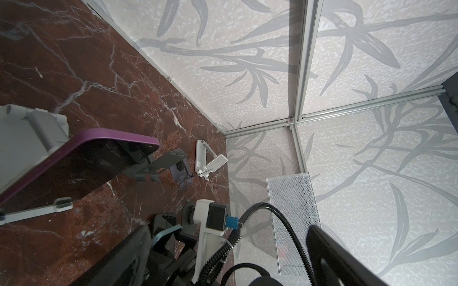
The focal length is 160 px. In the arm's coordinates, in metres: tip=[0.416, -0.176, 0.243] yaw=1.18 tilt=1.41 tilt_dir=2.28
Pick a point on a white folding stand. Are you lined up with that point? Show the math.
White folding stand: pixel (204, 168)
Spot straight below the gripper: (4, 249)
Error right in the image ≈ 0.316 m
Error up in the image ≈ 0.221 m
Image right, in the arm's axes = (cos(yaw), sin(yaw)) = (cos(1.18), sin(1.18)) = (0.381, 0.925)
Image up, in the arm's axes = (-sin(yaw), cos(yaw)) = (-0.925, 0.381)
Move = error right · image right + error up · image up = 0.316 · (0.381, 0.925) + 0.221 · (-0.925, 0.381) = (-0.084, 0.377) m
Target = tip + move = (0.416, -0.176) + (-0.084, 0.377) = (0.332, 0.201) m
Length of the move = √((-0.084)² + 0.377²) = 0.386 m
Lined up (within 0.02 m)? 0.386 ≥ 0.02, so no
